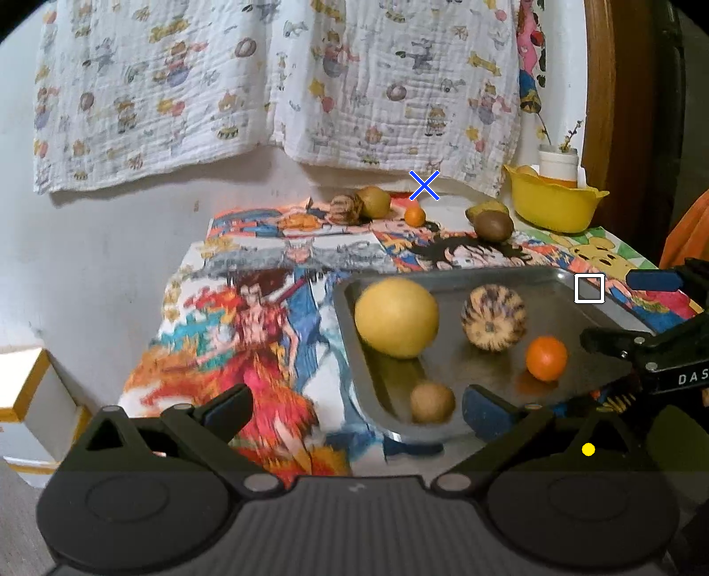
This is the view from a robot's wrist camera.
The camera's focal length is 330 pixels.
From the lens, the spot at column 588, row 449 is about 2.4 inches away.
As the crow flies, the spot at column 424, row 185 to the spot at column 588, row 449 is 23.5 inches.
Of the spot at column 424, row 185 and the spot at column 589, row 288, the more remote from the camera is the spot at column 424, row 185.
